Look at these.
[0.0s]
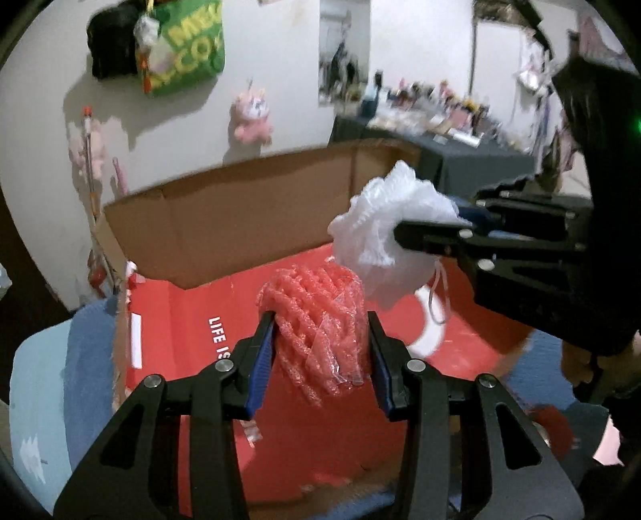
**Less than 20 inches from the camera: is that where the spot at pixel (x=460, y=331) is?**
yep

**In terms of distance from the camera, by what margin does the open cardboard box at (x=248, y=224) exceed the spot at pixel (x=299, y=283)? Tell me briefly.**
About 5.9 inches.

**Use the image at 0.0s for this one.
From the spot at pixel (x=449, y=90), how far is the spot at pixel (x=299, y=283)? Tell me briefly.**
~70.0 inches

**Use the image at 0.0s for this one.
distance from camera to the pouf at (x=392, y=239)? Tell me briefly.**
About 5.4 inches from the camera.

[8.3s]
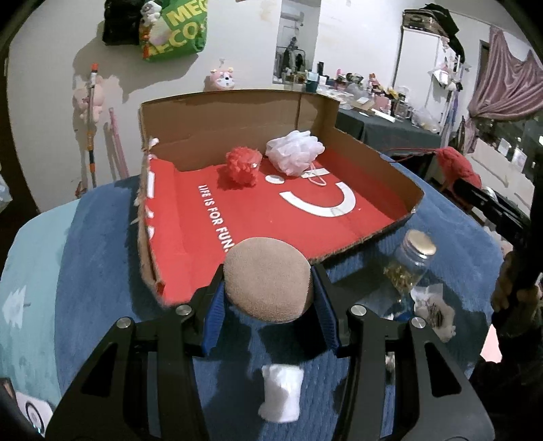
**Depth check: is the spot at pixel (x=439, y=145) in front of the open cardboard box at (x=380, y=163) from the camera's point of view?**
nope

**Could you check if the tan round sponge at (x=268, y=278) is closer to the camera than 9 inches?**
yep

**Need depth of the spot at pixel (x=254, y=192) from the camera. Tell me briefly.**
12.2 inches from the camera.

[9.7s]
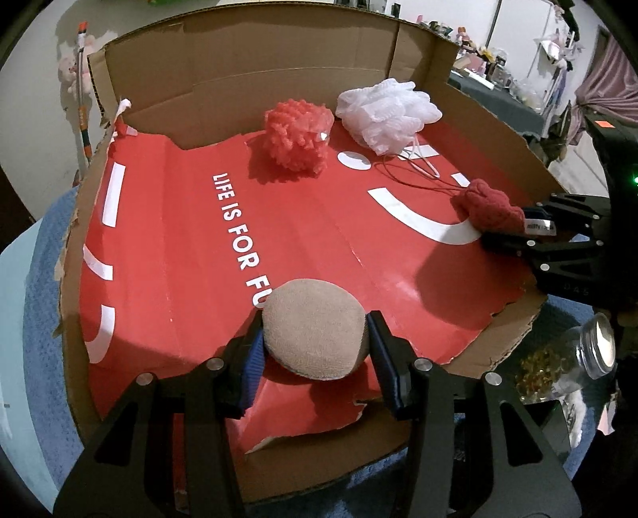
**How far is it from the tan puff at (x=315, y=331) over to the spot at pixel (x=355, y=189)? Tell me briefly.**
I get 4.9 inches.

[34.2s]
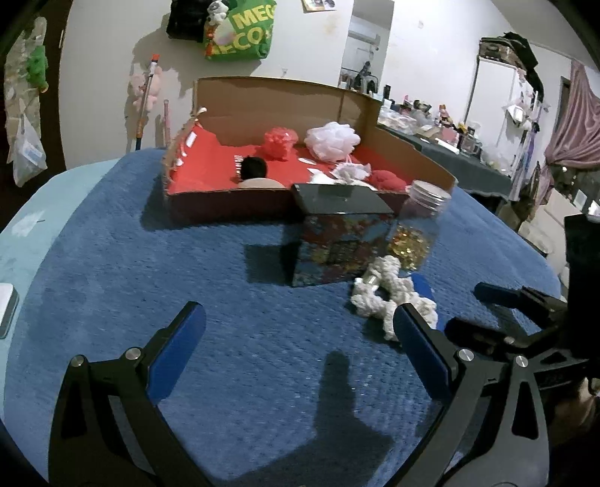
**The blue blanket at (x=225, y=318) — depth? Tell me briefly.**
5.4 inches or so.

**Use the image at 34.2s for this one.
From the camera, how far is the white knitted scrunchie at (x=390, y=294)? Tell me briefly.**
Estimated at 6.5 inches.

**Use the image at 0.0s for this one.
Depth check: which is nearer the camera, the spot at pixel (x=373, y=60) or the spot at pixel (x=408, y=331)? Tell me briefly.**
the spot at pixel (x=408, y=331)

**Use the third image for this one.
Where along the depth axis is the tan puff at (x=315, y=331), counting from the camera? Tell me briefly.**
The camera is 4.0 inches from the tan puff at (x=315, y=331).

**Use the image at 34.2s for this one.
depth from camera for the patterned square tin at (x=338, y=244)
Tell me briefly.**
It's about 6.0 inches away.

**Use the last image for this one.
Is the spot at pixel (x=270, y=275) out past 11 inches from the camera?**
nope

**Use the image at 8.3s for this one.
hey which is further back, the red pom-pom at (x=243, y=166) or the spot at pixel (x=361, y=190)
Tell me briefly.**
The spot at pixel (x=361, y=190) is further away.

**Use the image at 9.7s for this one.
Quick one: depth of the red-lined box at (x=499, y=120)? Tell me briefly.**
Approximately 7.1 inches.

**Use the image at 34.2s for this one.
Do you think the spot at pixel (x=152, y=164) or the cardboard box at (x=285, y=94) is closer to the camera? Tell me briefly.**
the spot at pixel (x=152, y=164)

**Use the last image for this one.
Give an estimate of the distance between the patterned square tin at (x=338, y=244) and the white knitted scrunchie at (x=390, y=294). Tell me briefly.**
The distance is about 2.4 inches.

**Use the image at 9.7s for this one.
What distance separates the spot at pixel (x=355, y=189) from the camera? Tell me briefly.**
I'd estimate 7.4 inches.

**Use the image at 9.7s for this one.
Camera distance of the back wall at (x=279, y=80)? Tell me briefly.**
Around 7.3 inches.

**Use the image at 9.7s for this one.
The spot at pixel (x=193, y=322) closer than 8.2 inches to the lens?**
yep

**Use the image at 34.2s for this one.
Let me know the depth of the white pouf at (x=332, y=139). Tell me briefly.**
14.4 inches or so.

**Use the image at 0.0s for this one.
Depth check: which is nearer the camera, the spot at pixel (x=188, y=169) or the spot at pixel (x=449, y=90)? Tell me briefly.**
The nearer one is the spot at pixel (x=188, y=169).

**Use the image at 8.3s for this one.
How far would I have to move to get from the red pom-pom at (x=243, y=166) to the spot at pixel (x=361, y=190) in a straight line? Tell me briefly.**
Estimated: 8.2 inches.

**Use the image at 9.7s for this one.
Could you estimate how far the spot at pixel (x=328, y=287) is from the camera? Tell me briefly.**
4.9 inches.

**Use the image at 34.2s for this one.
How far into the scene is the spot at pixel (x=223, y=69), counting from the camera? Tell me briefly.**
Estimated at 36.1 inches.

